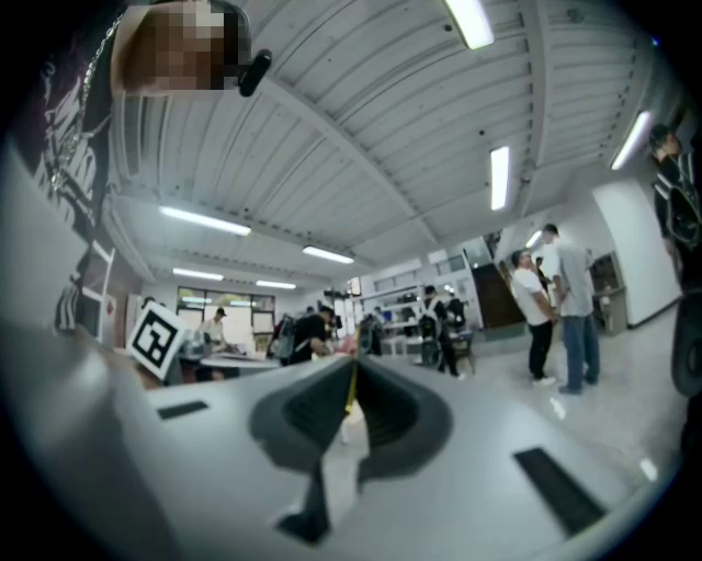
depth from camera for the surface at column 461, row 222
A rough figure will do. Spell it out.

Three hundred sixteen centimetres

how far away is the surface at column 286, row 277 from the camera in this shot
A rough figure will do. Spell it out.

Four hundred seventy-two centimetres

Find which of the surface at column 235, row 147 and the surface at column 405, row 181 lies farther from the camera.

The surface at column 405, row 181

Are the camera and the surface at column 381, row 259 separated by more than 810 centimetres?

No

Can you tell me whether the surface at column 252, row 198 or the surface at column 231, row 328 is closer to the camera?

The surface at column 252, row 198

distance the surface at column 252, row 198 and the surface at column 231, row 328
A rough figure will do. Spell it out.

Four hundred ninety-three centimetres

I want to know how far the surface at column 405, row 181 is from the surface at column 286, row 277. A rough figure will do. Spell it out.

Four hundred ten centimetres

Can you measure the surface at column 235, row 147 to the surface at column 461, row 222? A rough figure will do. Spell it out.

Four hundred four centimetres

